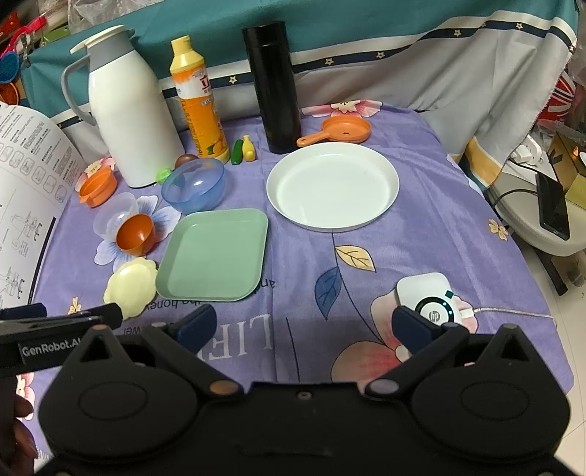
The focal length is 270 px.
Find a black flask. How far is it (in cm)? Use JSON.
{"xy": [267, 45], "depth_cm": 31.5}
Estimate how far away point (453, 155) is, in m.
0.529
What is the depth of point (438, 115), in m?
0.505
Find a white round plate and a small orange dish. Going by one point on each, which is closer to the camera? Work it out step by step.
White round plate: at (328, 185), depth ≈ 39.1 cm
Small orange dish: at (135, 237), depth ≈ 35.1 cm
Comparison: 35.1 < 39.1
Closer: small orange dish
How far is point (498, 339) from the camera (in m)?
0.065
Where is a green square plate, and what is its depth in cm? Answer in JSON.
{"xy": [214, 253], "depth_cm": 33.6}
